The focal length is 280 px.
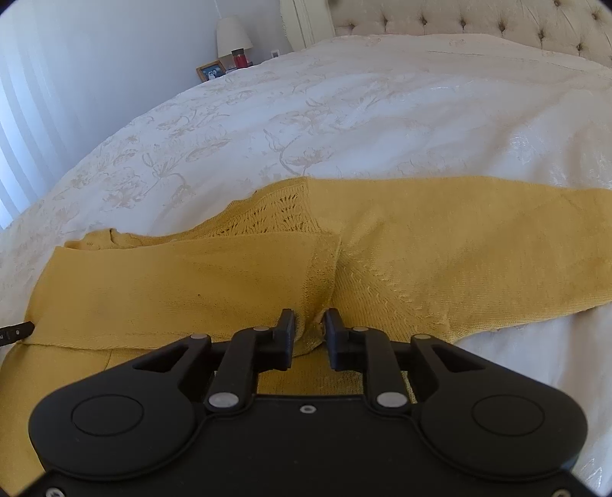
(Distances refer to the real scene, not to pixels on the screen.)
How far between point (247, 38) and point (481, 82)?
1.423 m

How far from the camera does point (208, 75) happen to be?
133.8 centimetres

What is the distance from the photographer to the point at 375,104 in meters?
0.347

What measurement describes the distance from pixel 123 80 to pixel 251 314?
61.58 inches

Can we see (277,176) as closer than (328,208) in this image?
No

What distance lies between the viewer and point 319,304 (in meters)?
0.155

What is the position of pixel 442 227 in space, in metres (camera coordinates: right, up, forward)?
(0.087, 0.016, 0.174)

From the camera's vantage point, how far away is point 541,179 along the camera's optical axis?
0.197 metres

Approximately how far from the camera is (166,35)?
109.0 cm

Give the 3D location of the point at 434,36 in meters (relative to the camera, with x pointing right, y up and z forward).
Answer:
(0.382, 0.663, 0.628)

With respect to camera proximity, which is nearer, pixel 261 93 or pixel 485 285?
pixel 485 285

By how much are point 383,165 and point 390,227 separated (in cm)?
10.0

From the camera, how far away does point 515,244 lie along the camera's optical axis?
15.0 cm

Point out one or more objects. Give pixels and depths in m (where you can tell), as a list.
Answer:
- tufted headboard (477,23)
- yellow knitted sweater (420,244): 0.168 m
- white floral bedspread (306,114): 0.365 m

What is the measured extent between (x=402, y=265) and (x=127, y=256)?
242 mm

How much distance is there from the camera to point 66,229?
330 mm

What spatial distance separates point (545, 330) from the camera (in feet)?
0.378

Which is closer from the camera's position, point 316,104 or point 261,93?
point 316,104
